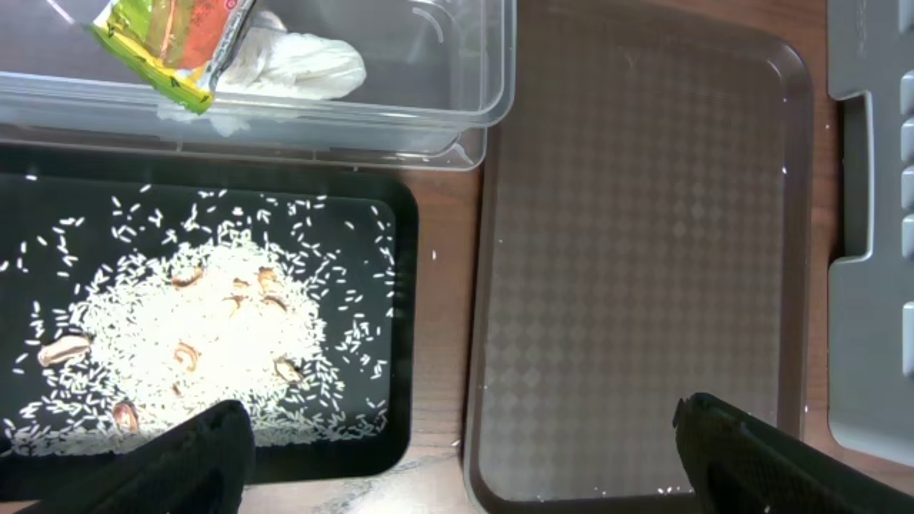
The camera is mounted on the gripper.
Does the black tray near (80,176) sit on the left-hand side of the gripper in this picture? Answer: Yes
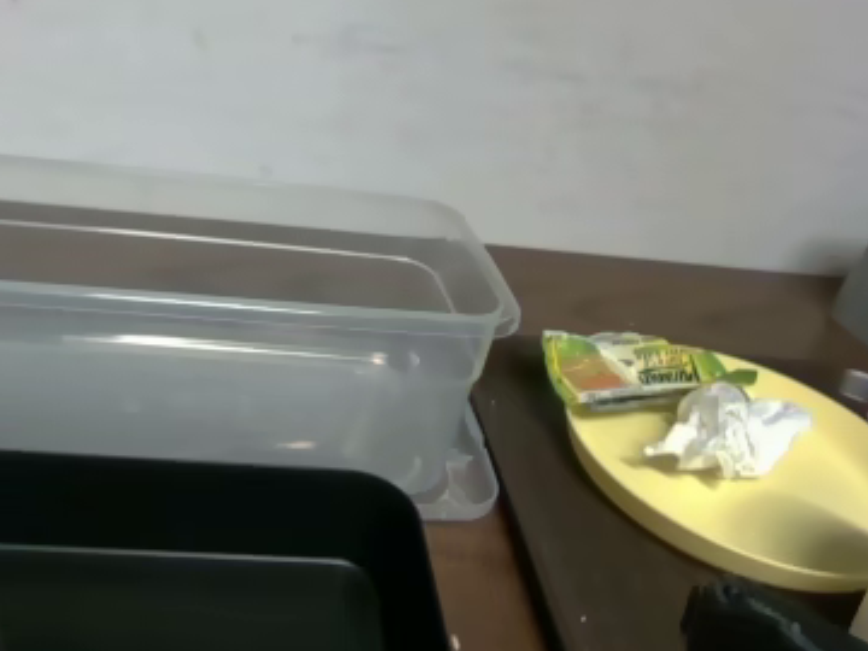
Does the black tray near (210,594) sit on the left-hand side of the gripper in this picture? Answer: Yes
